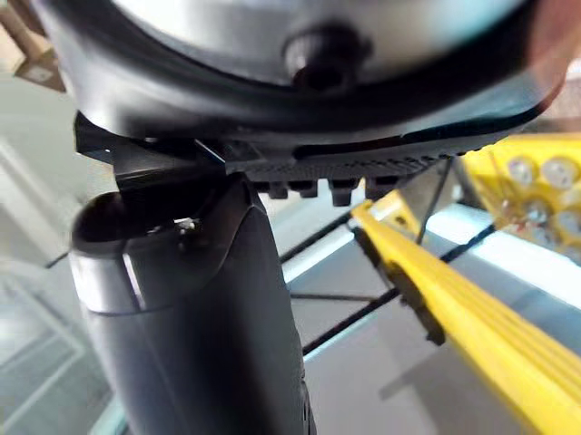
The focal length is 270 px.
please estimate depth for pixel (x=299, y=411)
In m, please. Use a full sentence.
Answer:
In camera coordinates, pixel (x=299, y=411) has a depth of 0.103 meters.
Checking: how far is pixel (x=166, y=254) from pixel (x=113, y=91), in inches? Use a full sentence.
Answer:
A straight line from pixel (x=166, y=254) to pixel (x=113, y=91) would be 1.5 inches long.
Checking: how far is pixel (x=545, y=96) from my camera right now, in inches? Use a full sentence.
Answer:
The camera sees pixel (x=545, y=96) at a depth of 2.6 inches.
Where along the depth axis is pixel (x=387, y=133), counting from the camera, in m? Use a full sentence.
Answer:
Pixel (x=387, y=133) is at a depth of 0.068 meters.
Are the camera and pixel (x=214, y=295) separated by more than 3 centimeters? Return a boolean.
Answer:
true
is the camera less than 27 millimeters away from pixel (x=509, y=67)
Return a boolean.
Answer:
false
